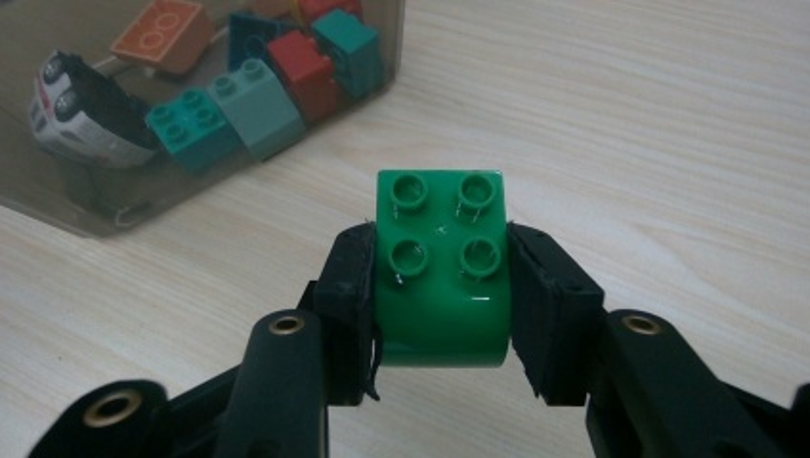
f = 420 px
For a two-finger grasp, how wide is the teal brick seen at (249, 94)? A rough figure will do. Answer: Roughly 1 in
